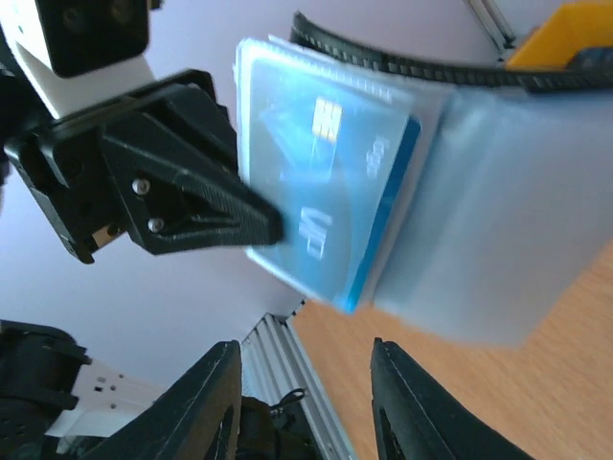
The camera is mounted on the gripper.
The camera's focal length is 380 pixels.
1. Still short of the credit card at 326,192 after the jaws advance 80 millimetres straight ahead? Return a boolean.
false
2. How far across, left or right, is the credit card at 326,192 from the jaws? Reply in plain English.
Lining my fingers up with the credit card at 326,192 takes a sideways move of 6 millimetres to the right.
